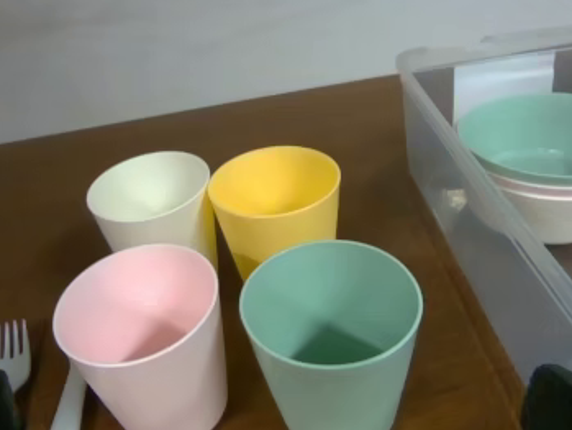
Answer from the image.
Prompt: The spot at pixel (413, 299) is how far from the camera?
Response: About 22.7cm.

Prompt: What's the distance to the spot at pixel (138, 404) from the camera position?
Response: About 23.1cm.

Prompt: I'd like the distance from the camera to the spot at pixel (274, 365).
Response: About 21.2cm.

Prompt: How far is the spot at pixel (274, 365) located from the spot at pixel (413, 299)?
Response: About 6.5cm.

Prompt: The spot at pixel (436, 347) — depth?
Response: About 30.3cm.

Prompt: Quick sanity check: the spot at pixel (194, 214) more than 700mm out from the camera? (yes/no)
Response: No.

